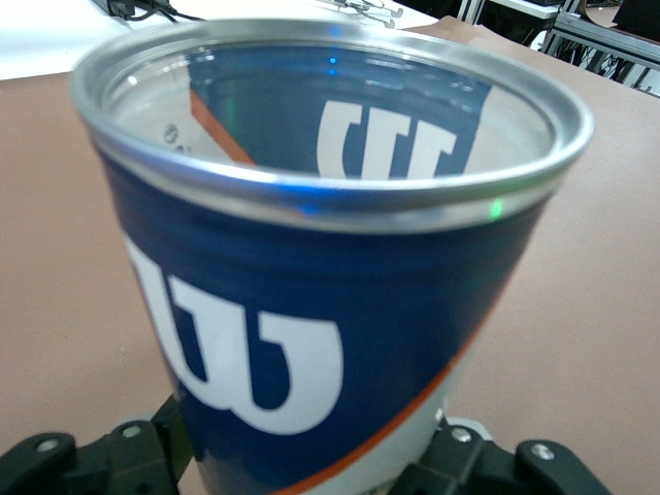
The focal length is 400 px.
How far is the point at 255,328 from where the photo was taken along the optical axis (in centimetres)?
7.2

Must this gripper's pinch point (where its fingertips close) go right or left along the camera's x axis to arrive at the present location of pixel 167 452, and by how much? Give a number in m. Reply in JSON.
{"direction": "left", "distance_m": 0.039}

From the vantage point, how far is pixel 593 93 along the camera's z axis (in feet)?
2.46

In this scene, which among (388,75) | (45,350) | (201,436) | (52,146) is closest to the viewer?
(201,436)

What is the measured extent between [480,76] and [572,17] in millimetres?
1650

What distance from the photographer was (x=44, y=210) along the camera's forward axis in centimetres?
32.0

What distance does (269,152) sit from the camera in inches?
5.43

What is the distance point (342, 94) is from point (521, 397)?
232 mm

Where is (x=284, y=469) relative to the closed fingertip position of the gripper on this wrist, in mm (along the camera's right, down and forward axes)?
(-1, -13, -75)

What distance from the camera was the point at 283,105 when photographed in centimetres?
13.0

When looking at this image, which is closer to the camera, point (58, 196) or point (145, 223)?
point (145, 223)

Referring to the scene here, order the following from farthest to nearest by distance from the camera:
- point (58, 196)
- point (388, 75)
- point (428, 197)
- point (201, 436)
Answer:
point (58, 196) → point (388, 75) → point (201, 436) → point (428, 197)

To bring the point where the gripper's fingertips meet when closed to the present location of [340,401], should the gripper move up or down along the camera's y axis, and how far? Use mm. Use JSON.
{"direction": "up", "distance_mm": 33}

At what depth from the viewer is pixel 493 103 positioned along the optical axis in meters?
0.11

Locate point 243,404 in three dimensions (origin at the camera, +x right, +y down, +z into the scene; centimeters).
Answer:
(-1.9, 3.2, 8.3)

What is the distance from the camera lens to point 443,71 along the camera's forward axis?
0.12 meters

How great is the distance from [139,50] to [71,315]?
0.709 feet

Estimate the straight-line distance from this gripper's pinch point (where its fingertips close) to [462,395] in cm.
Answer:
13.5

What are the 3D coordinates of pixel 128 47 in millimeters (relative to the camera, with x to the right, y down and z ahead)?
(-52, -52, 100)

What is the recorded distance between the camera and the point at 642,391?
27.9cm

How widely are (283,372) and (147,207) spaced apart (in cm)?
3.9

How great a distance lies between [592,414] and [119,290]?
12.97 inches

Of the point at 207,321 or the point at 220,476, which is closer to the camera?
the point at 207,321

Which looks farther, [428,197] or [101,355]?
[101,355]

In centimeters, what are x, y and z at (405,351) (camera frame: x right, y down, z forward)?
(1.4, 1.9, 7.7)

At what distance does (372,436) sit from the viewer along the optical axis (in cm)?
8.5

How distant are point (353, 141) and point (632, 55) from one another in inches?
64.19
